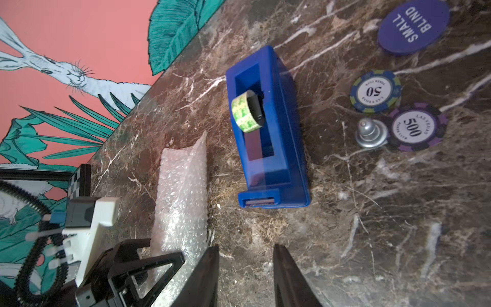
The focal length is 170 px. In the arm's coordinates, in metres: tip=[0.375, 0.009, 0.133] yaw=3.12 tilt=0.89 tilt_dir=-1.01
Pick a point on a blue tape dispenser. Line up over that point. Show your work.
Blue tape dispenser: at (288, 138)
Spot straight below the gripper: (304, 229)
Gap right in the picture ≈ 0.004 m
Gap up in the picture ≈ 0.084 m
Picture right, in the arm's axes = (cos(yaw), sin(yaw)) = (cos(3.12), sin(3.12)) = (-1.000, 0.022)
Picture up, in the arm's axes = (-sin(yaw), cos(yaw)) = (-0.022, -1.000)
Move = gap right × picture right + gap up × picture up = 0.004 × (-1.000, 0.022) + 0.084 × (-0.022, -1.000) = (-0.006, -0.084) m
New position = tip + move = (0.375, 0.009) + (-0.006, -0.084) = (0.369, -0.075) m
Length of the move = √((-0.006)² + (-0.084)²) = 0.084 m
Already lined up (within 0.02 m)? 0.084 ≥ 0.02, so no
